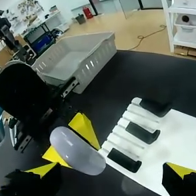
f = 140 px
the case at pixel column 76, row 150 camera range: 10.5 centimetres
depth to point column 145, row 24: 229.1 centimetres
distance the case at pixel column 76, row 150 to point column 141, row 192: 16.8 centimetres
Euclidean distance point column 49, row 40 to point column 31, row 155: 386.3 centimetres
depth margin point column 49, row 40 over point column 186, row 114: 332.7 centimetres
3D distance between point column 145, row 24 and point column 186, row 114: 259.4 centimetres
